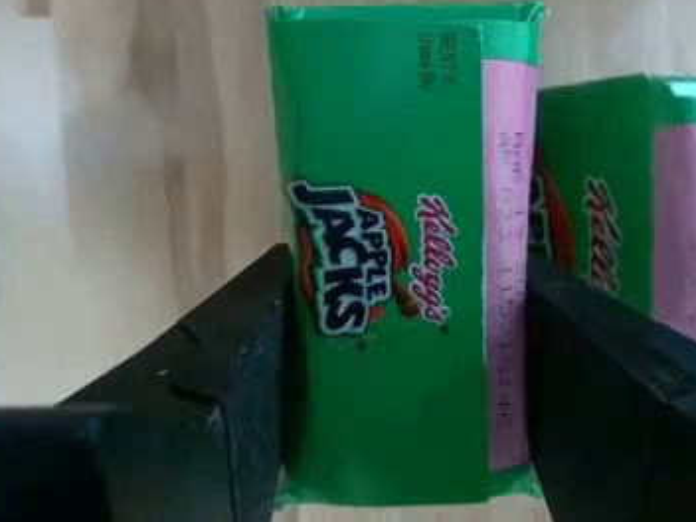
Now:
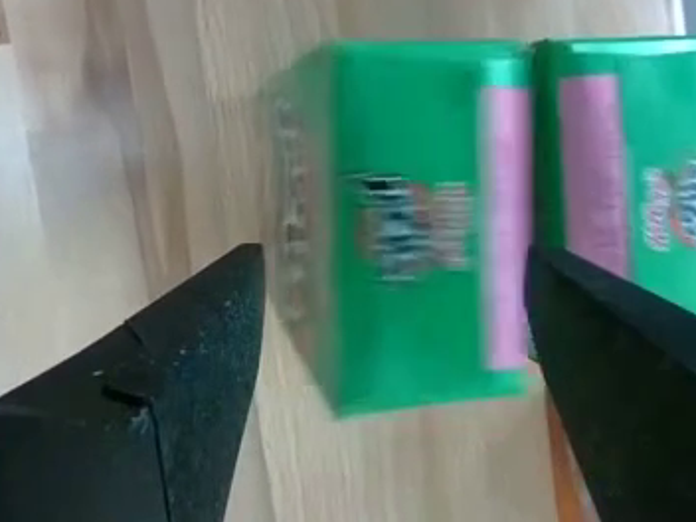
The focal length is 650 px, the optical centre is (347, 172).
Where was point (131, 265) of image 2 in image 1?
[160, 267]
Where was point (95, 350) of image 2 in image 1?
on the gripper
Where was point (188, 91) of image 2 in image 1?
[240, 86]
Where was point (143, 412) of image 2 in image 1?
on the gripper
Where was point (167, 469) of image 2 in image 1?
on the gripper
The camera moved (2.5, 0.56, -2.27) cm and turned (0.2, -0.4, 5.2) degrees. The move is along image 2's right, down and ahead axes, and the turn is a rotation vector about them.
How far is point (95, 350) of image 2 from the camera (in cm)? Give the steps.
In image 1: it moves with the camera, so can't triangulate
Depth ≈ 6.9 cm
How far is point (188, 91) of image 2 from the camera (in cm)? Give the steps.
In image 1: (240, 86)
Lens distortion: small
Corrected for the turn = (240, 86) rotated by (-0.2, 0.4, -5.2) degrees = (237, 98)
Disparity in x = 237 - 188 = 49 px
Pixels from centre = 237 - 347 = -110 px
Depth = (focal length · move right - pixels from centre · move ahead) / disparity = (650 · 2.5 - (-110) · (-2.27)) / 49 = (1625 - 249.7) / 49 = 1375.3 / 49 = 28.1 cm
